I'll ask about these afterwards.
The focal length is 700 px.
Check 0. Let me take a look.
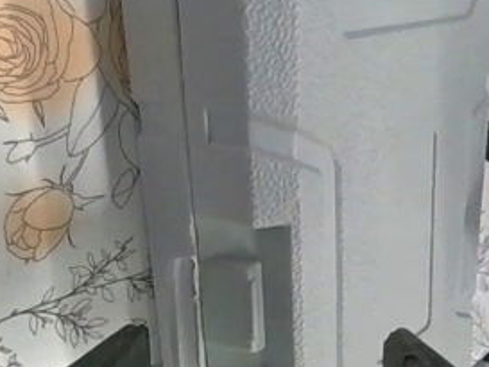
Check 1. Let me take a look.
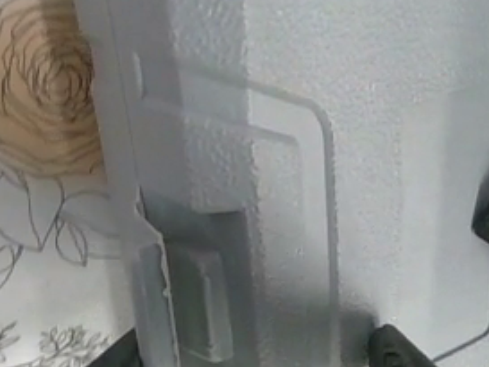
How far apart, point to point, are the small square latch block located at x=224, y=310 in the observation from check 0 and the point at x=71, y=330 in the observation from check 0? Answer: Straight line: 1.5 inches.
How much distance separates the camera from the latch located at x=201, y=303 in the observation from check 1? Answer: The camera is 4.7 inches from the latch located at x=201, y=303 in the observation from check 1.
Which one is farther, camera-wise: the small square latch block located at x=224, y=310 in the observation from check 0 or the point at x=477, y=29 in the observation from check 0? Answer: Farther: the point at x=477, y=29 in the observation from check 0
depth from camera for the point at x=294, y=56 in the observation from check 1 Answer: Roughly 4.5 inches.
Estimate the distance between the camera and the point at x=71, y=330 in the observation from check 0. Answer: Roughly 6.8 inches.
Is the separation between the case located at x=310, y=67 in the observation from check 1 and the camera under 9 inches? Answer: Yep
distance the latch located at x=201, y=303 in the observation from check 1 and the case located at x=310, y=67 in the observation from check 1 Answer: My estimate is 1.7 inches.
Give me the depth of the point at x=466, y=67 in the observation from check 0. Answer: 8.2 inches, roughly.
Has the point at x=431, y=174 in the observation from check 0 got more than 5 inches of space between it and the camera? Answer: Yep
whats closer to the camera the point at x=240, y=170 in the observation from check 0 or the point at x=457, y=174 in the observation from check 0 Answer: The point at x=240, y=170 in the observation from check 0 is closest.
